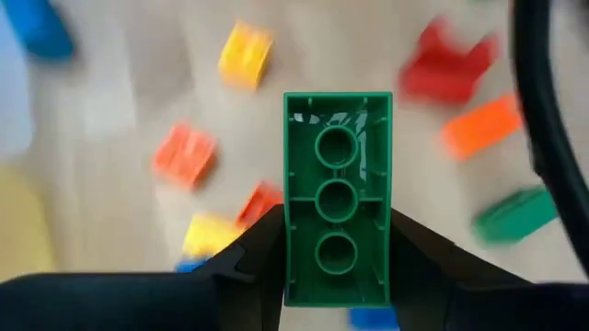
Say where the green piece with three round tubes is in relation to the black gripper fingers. Between the fingertips
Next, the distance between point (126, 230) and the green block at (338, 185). About 6.8 inches.
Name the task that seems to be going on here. Picking up or placing toy bricks
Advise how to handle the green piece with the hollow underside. Grip its sides firmly and evenly
